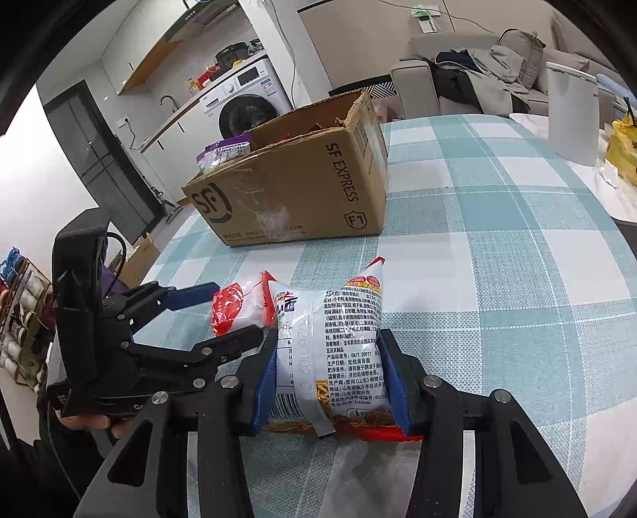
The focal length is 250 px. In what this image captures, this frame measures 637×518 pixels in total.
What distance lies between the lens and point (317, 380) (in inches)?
3.67

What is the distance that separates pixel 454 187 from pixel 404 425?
259 millimetres

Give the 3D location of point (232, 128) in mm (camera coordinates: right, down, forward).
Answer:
(-748, -1122, 1512)

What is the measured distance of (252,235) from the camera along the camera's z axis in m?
0.282

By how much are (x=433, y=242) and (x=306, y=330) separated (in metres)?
0.150

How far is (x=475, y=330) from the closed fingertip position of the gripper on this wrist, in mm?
96

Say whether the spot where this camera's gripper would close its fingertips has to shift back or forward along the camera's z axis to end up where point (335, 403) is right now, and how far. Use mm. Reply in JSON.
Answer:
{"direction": "back", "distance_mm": 38}

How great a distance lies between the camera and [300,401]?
0.093 meters

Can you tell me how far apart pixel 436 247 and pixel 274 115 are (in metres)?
1.666

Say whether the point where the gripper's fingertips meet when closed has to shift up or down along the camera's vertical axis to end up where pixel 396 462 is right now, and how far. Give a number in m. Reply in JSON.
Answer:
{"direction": "down", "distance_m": 0.069}

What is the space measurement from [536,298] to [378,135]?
24.1 centimetres

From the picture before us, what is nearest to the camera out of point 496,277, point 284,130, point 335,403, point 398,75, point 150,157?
point 335,403

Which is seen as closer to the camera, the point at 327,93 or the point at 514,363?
the point at 514,363

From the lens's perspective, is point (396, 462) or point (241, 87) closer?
point (396, 462)

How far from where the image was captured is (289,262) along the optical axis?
0.824 ft

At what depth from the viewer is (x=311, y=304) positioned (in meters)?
0.112

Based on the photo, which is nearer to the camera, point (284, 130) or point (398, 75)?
point (284, 130)

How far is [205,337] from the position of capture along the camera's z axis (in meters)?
0.224

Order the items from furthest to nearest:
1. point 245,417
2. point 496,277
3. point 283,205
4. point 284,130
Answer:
point 284,130, point 283,205, point 496,277, point 245,417

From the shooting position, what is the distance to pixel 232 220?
268 millimetres

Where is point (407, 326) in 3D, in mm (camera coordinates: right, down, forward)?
(54, 35, 162)

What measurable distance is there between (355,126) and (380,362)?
17.0cm

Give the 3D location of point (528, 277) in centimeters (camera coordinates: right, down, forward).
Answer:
(15.3, 0.1, 14.3)

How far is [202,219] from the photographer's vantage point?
0.458 metres

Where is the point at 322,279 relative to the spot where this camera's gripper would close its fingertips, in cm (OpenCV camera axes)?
(-0.8, -3.3, 9.0)

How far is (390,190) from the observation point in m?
0.276

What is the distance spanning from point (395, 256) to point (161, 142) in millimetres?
2724
